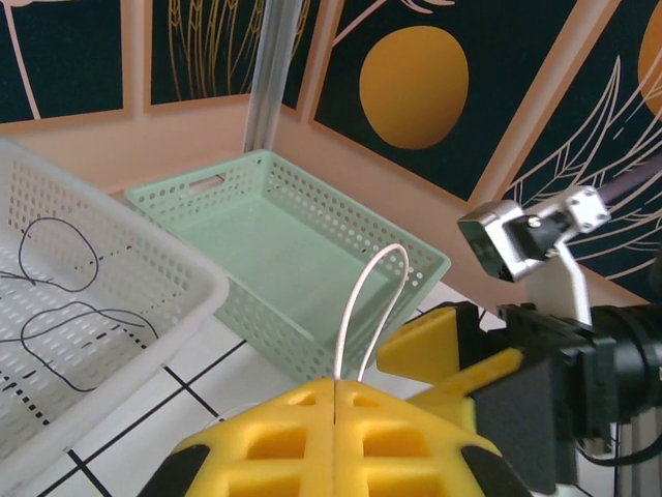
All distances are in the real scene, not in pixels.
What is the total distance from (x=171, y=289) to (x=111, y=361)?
86 mm

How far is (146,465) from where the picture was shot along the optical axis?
1.073 ft

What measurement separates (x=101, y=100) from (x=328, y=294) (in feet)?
1.271

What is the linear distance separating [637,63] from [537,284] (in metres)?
0.407

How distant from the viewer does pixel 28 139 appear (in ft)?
1.569

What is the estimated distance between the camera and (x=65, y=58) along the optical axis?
466mm

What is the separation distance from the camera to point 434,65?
23.18 inches

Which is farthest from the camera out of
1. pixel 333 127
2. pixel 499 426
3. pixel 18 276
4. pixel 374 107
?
pixel 333 127

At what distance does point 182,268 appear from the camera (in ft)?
1.268

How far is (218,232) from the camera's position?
578 millimetres

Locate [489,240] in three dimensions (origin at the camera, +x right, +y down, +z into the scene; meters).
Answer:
(0.084, -0.005, 0.212)

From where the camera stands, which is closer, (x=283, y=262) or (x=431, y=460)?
(x=431, y=460)

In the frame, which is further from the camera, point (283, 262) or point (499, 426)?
point (283, 262)

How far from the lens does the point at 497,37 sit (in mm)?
532

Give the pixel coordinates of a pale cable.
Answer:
[353, 294]

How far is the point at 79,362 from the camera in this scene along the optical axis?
1.222ft

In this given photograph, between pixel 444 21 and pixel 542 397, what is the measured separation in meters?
0.548

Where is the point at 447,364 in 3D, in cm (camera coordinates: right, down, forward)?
(7.9, 7.6, 27.3)
